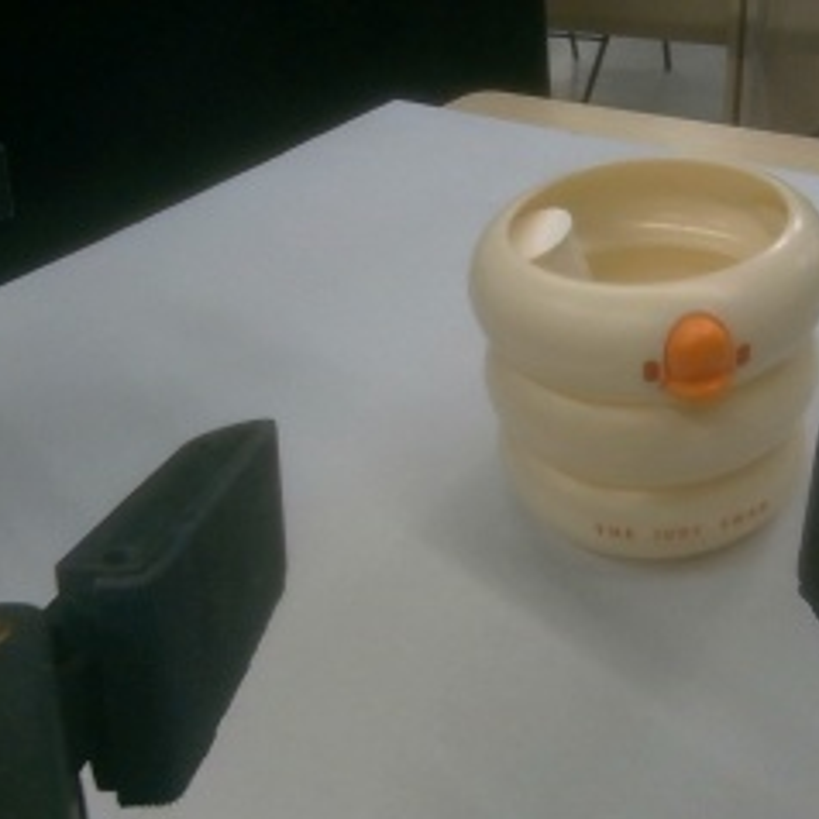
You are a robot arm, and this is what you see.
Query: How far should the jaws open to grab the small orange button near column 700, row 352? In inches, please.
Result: ~0.6 in
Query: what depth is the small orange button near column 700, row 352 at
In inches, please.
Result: ~7.0 in
